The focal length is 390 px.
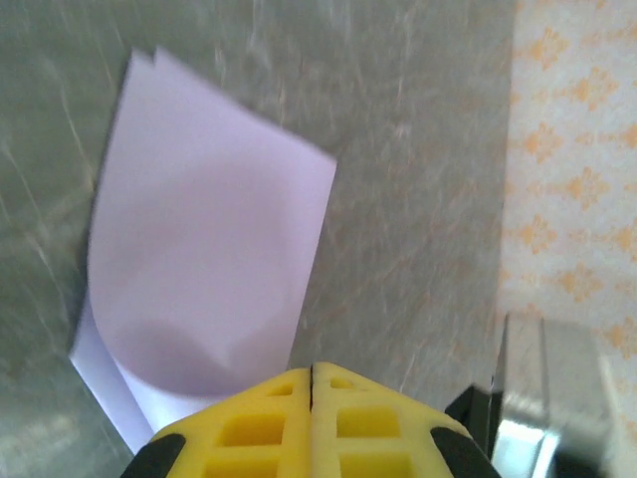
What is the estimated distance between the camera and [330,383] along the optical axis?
80mm

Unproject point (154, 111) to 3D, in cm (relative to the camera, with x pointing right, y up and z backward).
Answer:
(-5.0, 4.0, -12.1)

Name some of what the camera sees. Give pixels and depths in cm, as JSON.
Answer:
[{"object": "paper", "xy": [209, 249], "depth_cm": 14.3}, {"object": "metal frame post", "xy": [542, 398], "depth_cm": 9.1}]

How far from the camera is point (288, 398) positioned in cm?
7.3

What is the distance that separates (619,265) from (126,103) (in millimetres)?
662

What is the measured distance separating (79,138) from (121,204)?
0.069ft

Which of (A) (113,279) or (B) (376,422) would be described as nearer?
(B) (376,422)

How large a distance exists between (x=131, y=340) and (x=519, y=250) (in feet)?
2.095

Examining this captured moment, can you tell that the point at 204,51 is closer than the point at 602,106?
Yes

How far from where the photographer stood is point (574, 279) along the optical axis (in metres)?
0.585

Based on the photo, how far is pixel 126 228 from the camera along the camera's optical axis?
0.117 m

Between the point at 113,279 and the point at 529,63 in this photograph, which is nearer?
the point at 113,279

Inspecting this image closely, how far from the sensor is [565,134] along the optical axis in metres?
0.583

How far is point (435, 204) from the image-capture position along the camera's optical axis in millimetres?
330

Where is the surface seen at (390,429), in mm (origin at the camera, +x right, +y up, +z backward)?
(14, -34, -70)

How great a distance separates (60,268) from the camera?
10.3 cm

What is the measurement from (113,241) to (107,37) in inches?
2.26

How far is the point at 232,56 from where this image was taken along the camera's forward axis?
0.145 m
